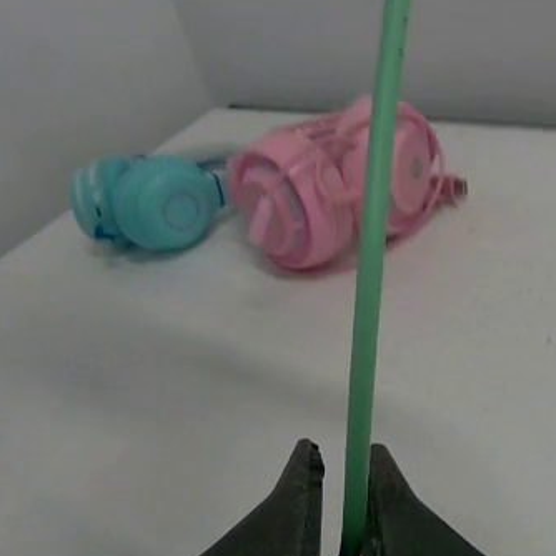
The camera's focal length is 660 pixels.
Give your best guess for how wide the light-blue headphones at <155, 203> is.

About 7.9 centimetres, judging by the image.

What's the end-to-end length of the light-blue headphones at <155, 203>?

That's around 13.9 centimetres.

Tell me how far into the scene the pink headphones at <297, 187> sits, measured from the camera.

Close to 45.7 centimetres.

